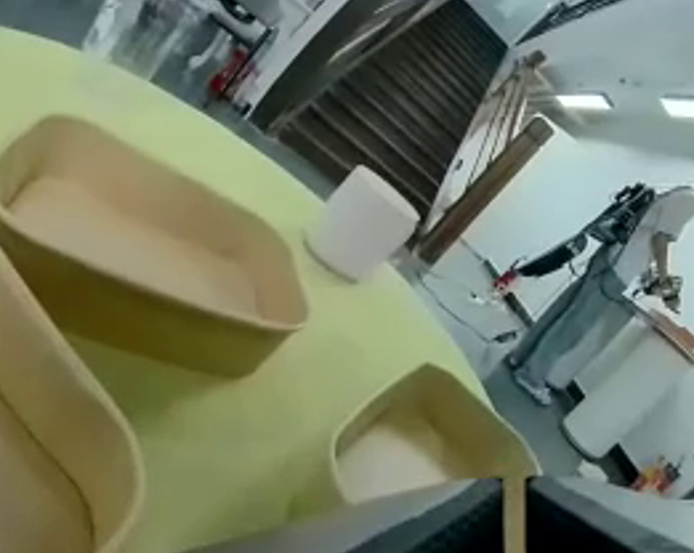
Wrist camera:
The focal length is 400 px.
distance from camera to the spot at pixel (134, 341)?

Roughly 19.0 centimeters.

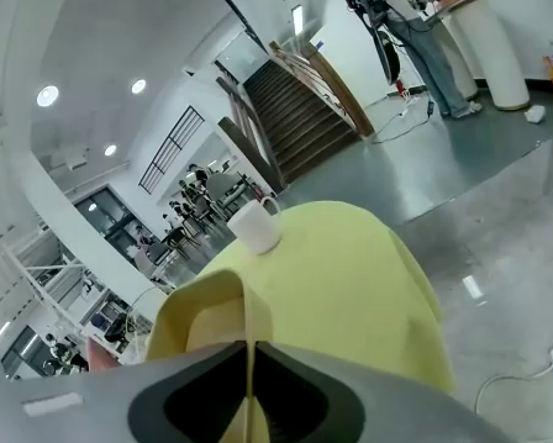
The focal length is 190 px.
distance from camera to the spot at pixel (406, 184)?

Roughly 101.5 centimeters.

